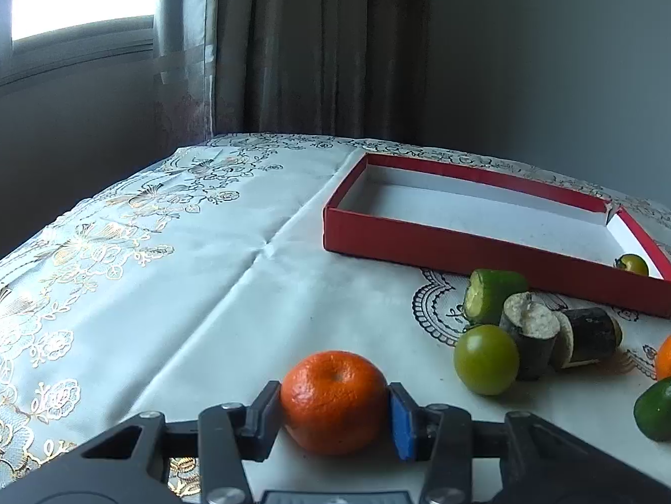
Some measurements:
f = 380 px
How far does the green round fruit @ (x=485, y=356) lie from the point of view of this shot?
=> 16.3 cm
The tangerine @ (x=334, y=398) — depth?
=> 12.6 cm
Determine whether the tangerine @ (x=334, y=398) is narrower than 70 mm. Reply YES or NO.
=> YES
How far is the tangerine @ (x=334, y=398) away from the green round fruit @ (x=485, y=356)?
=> 7.9 cm
